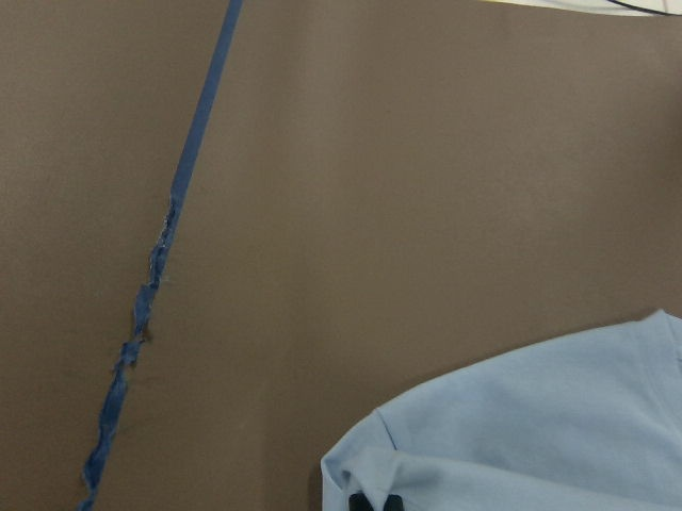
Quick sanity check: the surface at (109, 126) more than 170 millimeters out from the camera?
Yes.
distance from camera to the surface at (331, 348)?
26.4 centimeters.
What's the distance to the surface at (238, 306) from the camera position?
27.3 centimeters.
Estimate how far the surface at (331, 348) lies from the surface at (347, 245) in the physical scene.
6.2 centimeters.
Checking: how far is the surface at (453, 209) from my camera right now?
29.9 centimeters.
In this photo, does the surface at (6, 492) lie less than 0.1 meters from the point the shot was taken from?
No.
